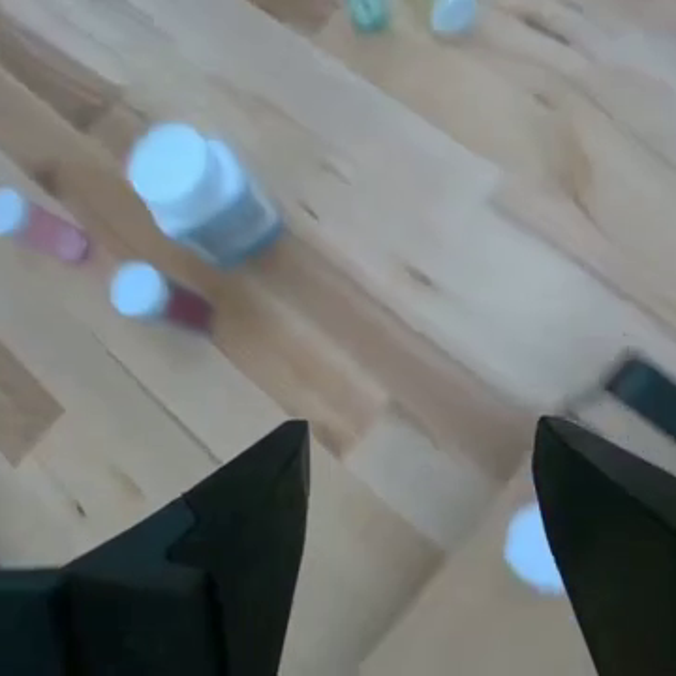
Query: Judging by the camera view, is the white bottle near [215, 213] within 50 centimetres of the gripper's fingertips, straight-line?
A: No
B: Yes
Result: B
Query: Of the pink vial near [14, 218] and the white cap near [139, 284], which would the gripper's fingertips have to travel farther to reach?
A: the white cap
B: the pink vial
Result: B
